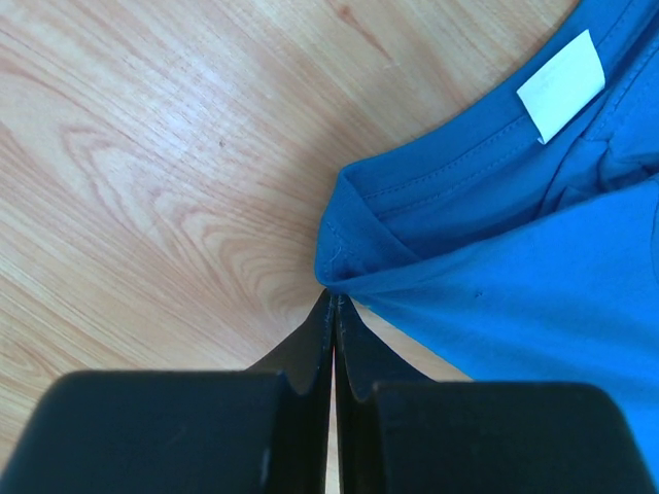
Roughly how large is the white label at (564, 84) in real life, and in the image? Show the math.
True size ≈ 2.7 cm
Edge pixels: (532, 116), (596, 54)
Size in pixels = sqrt((596 - 532)^2 + (116 - 54)^2) = 89 px
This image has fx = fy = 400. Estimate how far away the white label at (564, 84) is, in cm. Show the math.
Distance = focal length * true size / size in pixels = 400 * 2.7 / 89 = 12.1 cm
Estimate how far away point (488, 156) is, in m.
0.14
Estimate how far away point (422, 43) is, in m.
0.12
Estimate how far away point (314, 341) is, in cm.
9.7
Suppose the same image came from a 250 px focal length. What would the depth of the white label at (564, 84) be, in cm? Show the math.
Distance = focal length * true size / size in pixels = 250 * 2.7 / 89 = 7.6 cm
